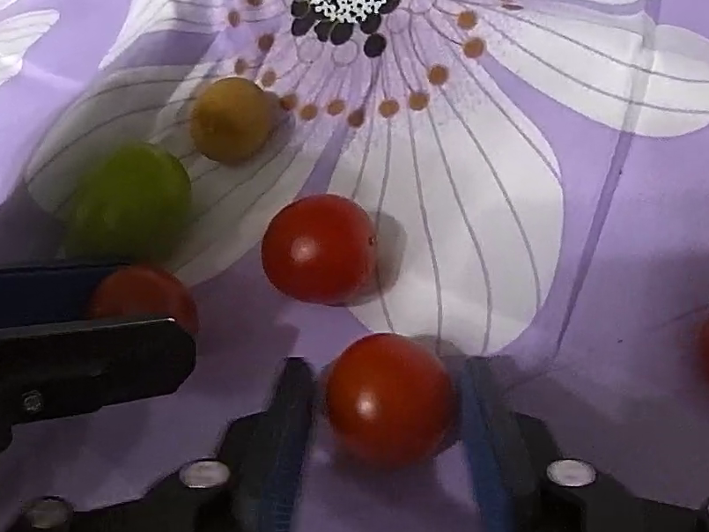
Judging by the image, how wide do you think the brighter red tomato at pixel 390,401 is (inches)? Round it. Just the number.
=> 1
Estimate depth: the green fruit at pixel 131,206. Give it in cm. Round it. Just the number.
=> 14
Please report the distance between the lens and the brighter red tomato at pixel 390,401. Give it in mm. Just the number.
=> 105
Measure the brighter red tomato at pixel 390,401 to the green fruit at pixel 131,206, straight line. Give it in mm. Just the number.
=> 87
